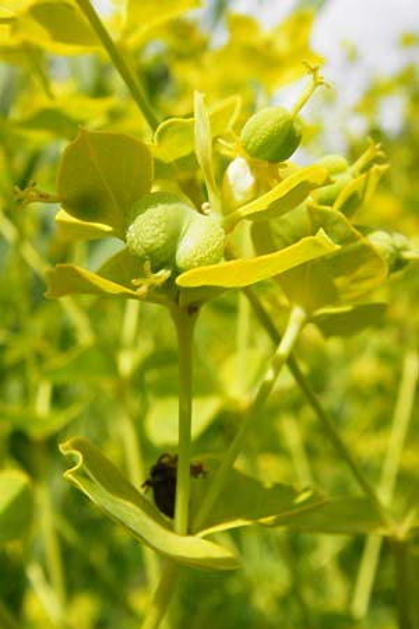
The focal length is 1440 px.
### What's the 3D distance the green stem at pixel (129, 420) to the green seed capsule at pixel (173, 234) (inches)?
1.8 inches

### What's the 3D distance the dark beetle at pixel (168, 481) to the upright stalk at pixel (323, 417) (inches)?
0.5 inches

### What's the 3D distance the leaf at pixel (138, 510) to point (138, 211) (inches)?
0.6 inches

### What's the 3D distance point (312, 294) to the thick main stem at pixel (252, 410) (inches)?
0.4 inches

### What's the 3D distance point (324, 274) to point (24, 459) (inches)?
2.2 inches

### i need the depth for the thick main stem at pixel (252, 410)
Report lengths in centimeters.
8.1 centimeters

